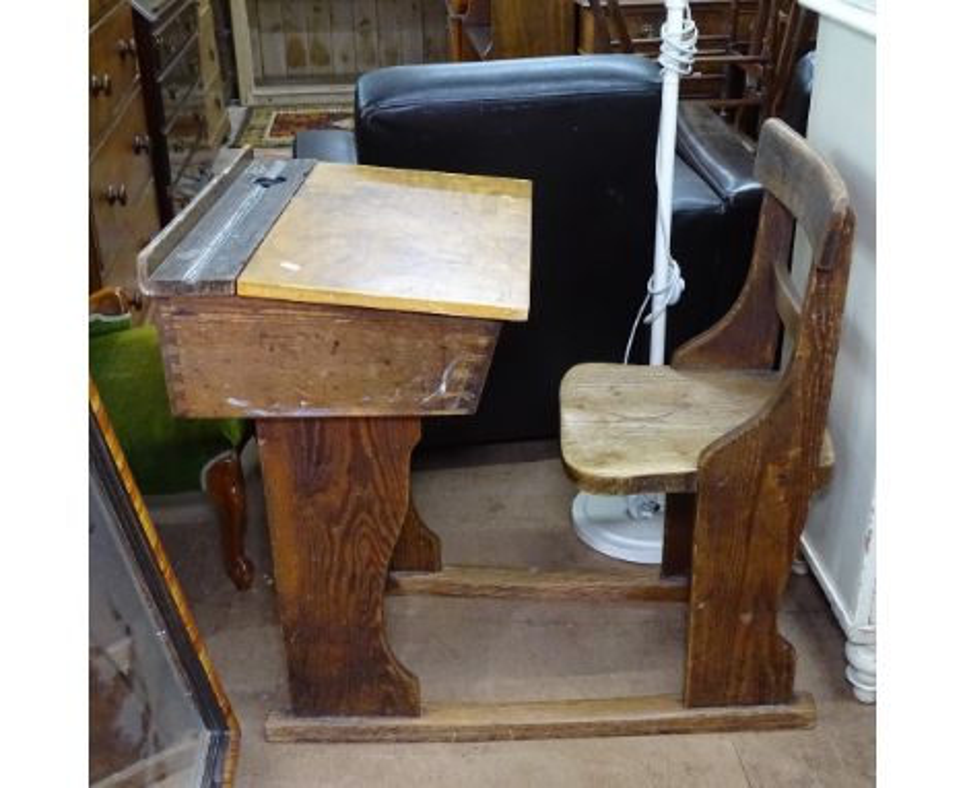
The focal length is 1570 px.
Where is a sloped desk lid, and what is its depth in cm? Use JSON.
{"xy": [401, 244], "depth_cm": 215.1}
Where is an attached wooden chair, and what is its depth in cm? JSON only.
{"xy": [730, 434], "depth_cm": 217.6}
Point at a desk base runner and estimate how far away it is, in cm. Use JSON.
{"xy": [545, 723], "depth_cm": 237.0}
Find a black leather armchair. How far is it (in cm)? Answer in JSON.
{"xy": [572, 209], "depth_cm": 273.9}
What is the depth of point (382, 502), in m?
2.219
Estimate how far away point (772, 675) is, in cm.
235.7
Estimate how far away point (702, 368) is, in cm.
251.4
